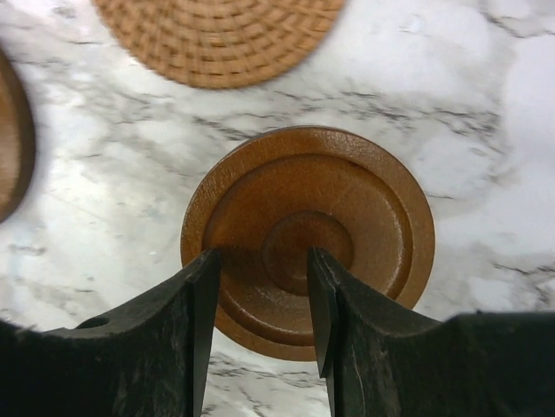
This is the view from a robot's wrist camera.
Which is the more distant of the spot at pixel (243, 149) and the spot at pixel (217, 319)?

spot at pixel (217, 319)

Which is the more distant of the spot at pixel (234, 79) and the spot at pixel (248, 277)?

spot at pixel (248, 277)

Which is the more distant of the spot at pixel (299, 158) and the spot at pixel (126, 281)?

spot at pixel (126, 281)

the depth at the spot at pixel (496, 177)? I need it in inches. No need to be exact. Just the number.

6

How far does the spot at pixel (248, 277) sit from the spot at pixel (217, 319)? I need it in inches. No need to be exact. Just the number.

1

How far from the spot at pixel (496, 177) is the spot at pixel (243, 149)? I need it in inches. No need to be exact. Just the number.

4

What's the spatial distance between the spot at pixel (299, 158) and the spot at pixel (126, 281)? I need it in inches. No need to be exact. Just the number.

4

